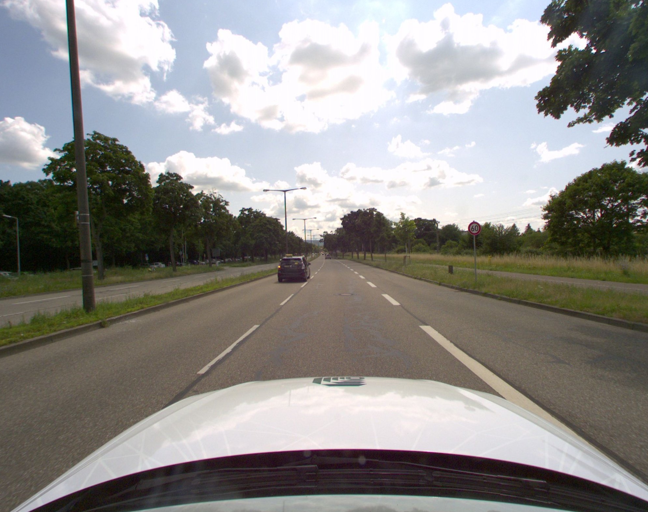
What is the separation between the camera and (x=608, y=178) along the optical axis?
32383 mm

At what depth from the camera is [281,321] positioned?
25.3 ft

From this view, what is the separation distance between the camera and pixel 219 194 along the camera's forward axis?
47.8 m

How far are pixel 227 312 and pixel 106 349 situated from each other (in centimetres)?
364

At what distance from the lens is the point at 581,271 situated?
15.8 metres

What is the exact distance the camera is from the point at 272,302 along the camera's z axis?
10880mm

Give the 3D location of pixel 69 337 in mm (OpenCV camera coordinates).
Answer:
(-4955, 1576, 6367)

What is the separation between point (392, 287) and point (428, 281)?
3.91 m

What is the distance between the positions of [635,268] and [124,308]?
67.6 ft

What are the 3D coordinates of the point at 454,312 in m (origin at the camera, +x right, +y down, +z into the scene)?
(3.60, 1.52, 8.60)

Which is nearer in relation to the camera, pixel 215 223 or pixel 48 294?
pixel 48 294

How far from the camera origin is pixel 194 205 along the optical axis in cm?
3668

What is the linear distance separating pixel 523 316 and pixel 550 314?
1.01 m

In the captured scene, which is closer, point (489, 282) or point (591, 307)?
point (591, 307)

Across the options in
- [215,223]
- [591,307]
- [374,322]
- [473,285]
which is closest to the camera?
[374,322]

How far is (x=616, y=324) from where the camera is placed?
693 centimetres

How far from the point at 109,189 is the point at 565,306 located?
94.5 ft

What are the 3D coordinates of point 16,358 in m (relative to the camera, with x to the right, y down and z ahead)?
(-4.87, 1.61, 5.21)

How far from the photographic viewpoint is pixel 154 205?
1388 inches

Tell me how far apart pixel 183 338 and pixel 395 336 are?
4.08 m

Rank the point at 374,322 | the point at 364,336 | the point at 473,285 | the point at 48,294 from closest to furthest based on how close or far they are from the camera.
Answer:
the point at 364,336, the point at 374,322, the point at 473,285, the point at 48,294

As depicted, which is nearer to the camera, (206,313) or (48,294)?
(206,313)

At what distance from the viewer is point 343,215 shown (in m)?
67.4
